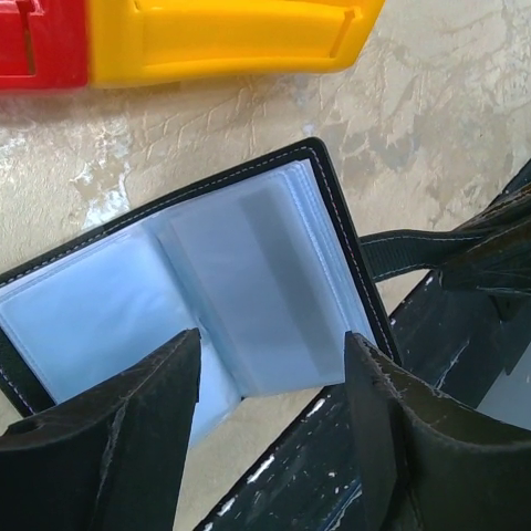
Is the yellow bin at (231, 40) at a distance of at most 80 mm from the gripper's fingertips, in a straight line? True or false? false
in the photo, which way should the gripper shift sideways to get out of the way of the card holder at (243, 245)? right
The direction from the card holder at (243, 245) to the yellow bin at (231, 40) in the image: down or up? up
